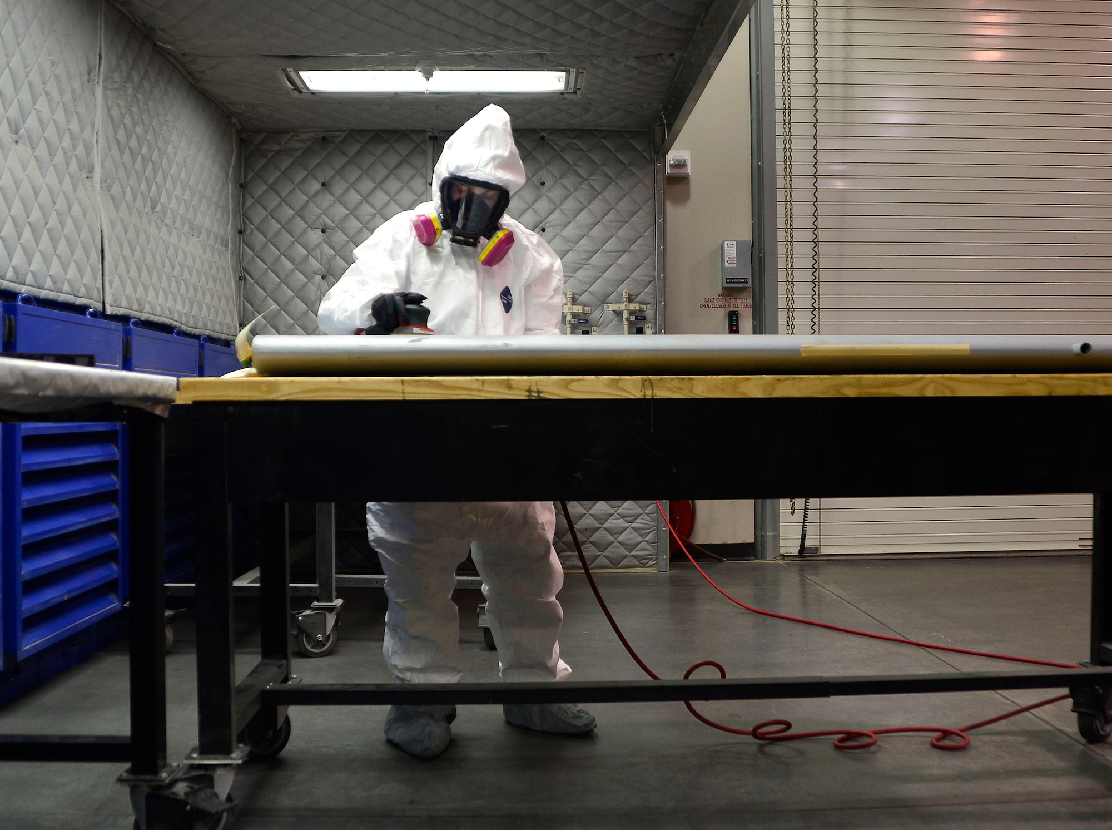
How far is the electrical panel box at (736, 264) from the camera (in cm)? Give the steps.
Edge pixels: (736, 240), (736, 288)
Physical size ≈ 24.5 cm
Apparent size = 288 - 240 = 48 px
Focal length ≈ 680 px
Depth = focal length · physical size / apparent size = 680 · 24.5 / 48 = 347.1 cm
